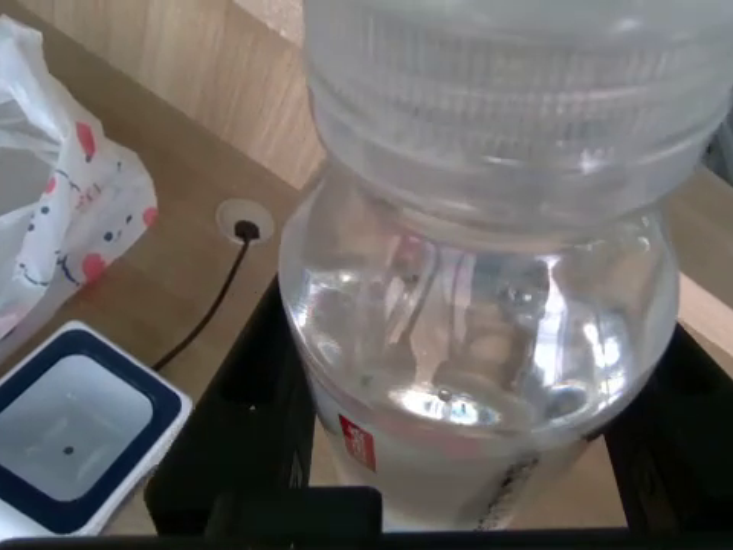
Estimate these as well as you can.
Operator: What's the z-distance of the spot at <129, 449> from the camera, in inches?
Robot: It's about 11.7 in away.
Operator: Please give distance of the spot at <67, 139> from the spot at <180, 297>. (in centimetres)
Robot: 14.5 cm
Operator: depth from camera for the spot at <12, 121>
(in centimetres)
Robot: Roughly 36.8 cm.
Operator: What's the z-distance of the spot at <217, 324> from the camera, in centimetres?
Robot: About 43.1 cm.
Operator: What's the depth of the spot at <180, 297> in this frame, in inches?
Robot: About 17.0 in.
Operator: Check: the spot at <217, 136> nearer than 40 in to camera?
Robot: yes
